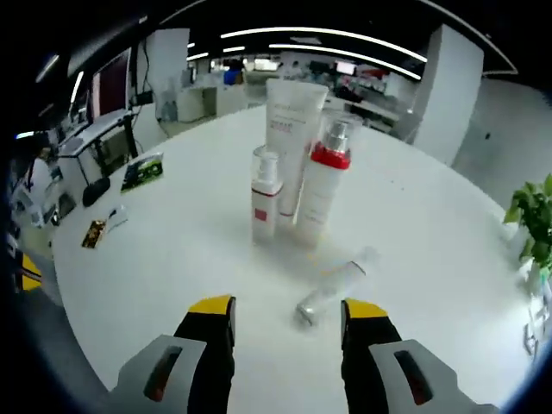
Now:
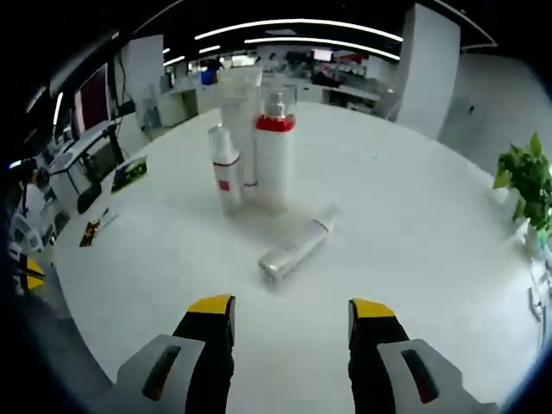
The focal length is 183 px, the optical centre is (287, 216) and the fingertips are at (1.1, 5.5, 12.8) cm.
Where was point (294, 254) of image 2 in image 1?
[331, 298]
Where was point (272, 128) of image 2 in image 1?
[328, 163]
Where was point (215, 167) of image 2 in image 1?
[253, 194]
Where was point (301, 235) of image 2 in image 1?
[341, 279]
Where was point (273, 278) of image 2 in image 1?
[310, 321]
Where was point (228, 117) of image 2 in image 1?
[276, 139]
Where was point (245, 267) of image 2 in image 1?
[277, 307]
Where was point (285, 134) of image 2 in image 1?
[341, 172]
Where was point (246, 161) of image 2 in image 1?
[288, 191]
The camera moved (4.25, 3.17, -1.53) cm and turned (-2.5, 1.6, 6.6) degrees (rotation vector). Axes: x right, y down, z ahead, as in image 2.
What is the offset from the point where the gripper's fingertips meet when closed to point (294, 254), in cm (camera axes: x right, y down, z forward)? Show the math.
Match in image 1: (331, 298)
Lens distortion: too large to triangulate
Depth by eye ≈ 17.9 cm
Right of the camera = (x − centre x) × depth / focal length = (294 − 287) × 17.9 / 183 = 0.7 cm
Down from the camera = (y − centre y) × depth / focal length = (254 − 216) × 17.9 / 183 = 3.7 cm
Offset = (right, down, depth) − fingertips = (0.7, 3.7, 17.9) − (1.1, 5.5, 12.8) = (-0.4, -1.8, 5.1) cm
Between the fingers? no
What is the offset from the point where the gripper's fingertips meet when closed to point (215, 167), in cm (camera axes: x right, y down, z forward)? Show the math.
Match in image 1: (253, 194)
Lens distortion: too large to triangulate
Depth by eye ≈ 19.8 cm
Right of the camera ≈ -8.6 cm
Down from the camera ≈ -5.7 cm
Offset = (right, down, depth) − fingertips = (-8.6, -5.7, 19.8) − (1.1, 5.5, 12.8) = (-9.7, -11.2, 7.0) cm
Between the fingers? no
